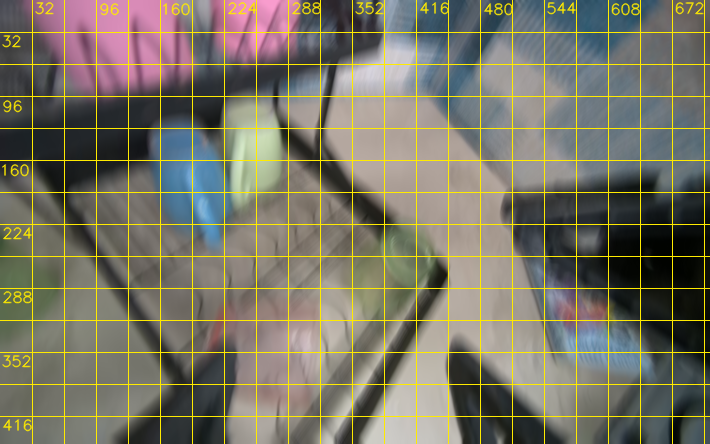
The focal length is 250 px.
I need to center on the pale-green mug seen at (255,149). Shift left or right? Left, no doubt.
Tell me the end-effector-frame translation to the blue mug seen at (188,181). 0.149 meters left, 0.007 meters up and 0.166 meters forward, relative to the hand.
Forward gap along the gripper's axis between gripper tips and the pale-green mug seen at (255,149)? About 0.238 meters along the axis.
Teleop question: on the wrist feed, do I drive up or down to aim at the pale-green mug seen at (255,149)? Direction: up.
